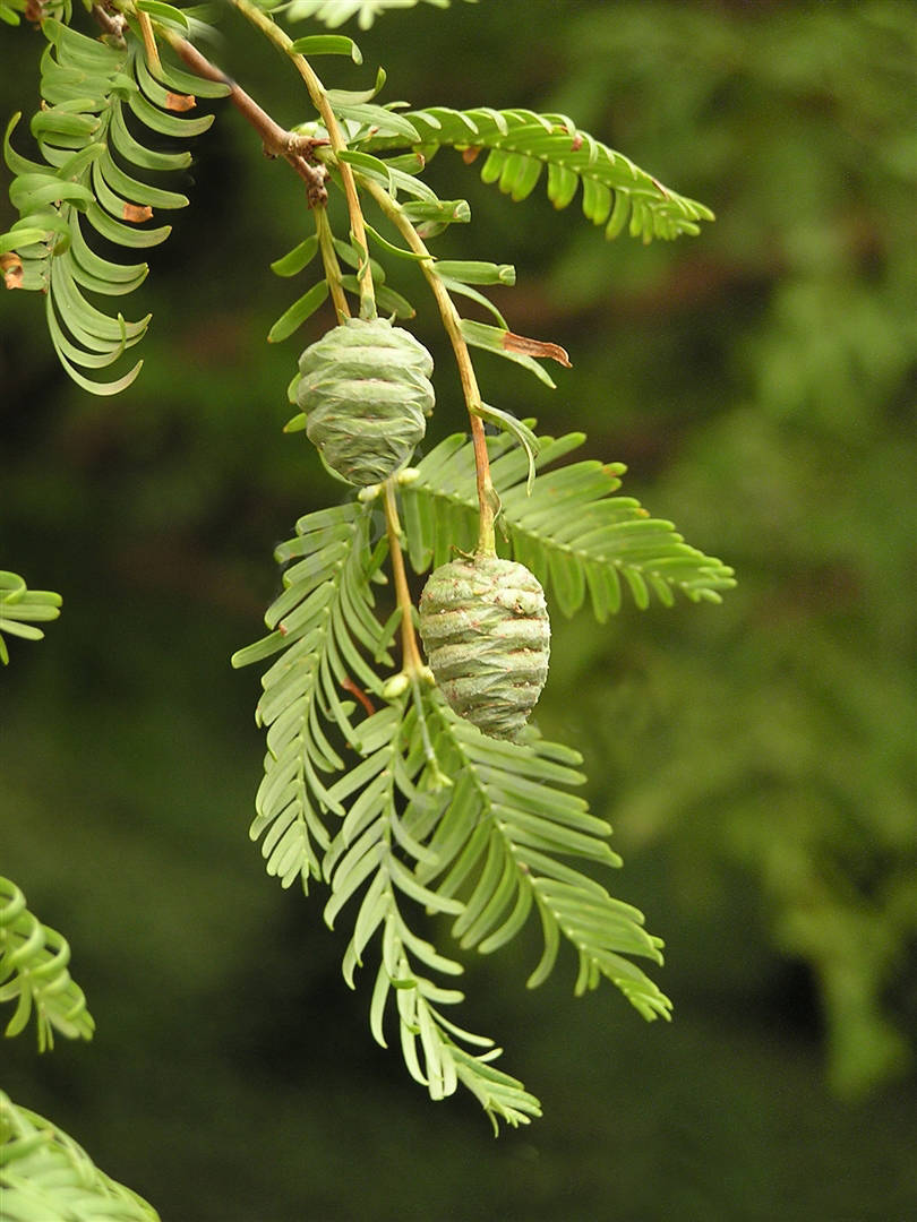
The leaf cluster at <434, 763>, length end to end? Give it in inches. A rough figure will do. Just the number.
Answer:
3
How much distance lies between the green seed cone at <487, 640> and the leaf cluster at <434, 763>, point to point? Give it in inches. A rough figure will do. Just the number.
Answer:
1
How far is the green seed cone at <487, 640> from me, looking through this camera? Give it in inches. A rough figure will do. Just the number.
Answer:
8
